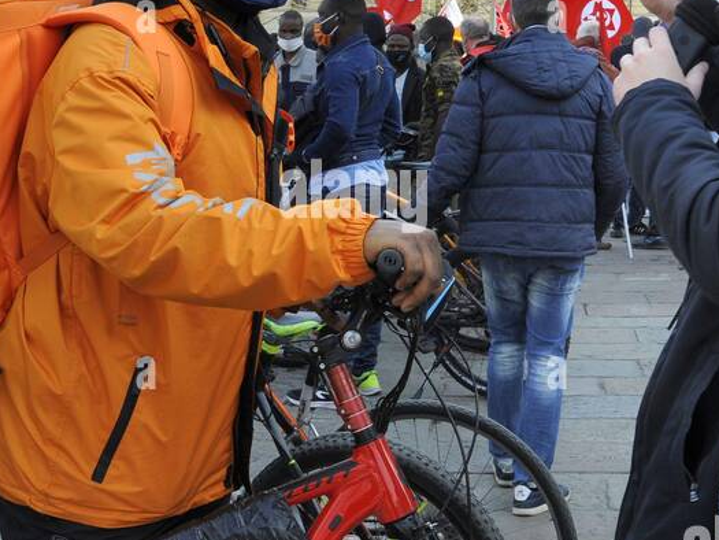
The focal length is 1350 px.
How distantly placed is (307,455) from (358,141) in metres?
4.84

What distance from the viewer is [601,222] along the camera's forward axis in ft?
19.3

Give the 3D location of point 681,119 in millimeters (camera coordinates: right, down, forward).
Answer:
(455, -212, 1906)

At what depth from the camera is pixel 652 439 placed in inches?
80.8

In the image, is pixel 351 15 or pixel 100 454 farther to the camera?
pixel 351 15

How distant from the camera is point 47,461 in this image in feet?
7.81

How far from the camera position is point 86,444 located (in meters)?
2.37

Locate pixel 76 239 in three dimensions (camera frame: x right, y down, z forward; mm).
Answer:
(-447, -49, 2121)

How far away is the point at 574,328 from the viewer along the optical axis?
928cm

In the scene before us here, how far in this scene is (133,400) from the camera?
7.75 feet

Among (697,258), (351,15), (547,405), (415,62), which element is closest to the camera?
(697,258)

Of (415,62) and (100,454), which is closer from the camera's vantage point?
(100,454)

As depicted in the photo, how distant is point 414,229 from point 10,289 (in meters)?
0.72

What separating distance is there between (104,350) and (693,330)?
1.00 metres

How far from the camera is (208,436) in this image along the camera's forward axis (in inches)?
98.3

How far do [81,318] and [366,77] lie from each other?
553cm

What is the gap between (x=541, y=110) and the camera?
18.9 feet

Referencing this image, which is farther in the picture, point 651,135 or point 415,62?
point 415,62

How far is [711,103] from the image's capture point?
2015 mm

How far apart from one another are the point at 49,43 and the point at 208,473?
849 mm

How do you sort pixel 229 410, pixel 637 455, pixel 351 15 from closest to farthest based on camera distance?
pixel 637 455 < pixel 229 410 < pixel 351 15

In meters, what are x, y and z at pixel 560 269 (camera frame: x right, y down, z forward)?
(0.85, 0.00, 5.69)

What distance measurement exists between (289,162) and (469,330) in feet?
5.78
